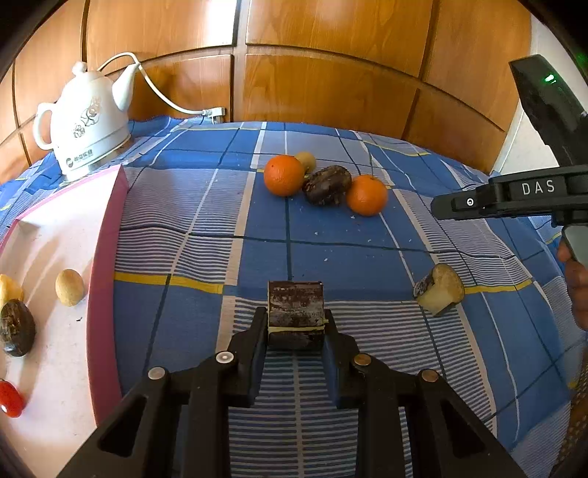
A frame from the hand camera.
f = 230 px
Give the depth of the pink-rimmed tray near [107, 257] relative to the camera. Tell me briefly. 4.4 inches.
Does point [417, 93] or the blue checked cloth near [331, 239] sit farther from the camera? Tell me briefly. Farther: point [417, 93]
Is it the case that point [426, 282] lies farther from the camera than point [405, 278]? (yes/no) No.
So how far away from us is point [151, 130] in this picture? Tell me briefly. About 13.3 inches.
